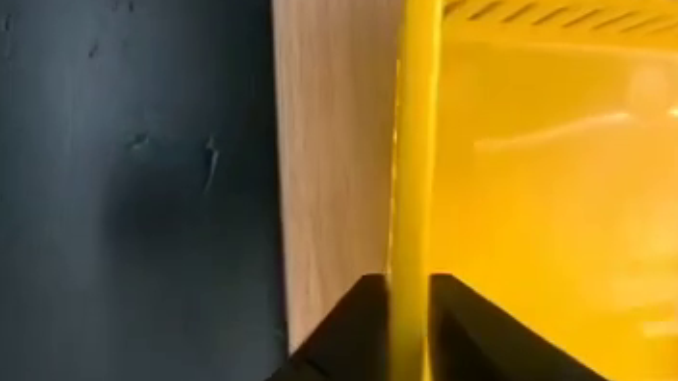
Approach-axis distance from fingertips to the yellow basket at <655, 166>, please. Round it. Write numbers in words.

Ten centimetres.

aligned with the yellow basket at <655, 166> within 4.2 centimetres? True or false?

False.

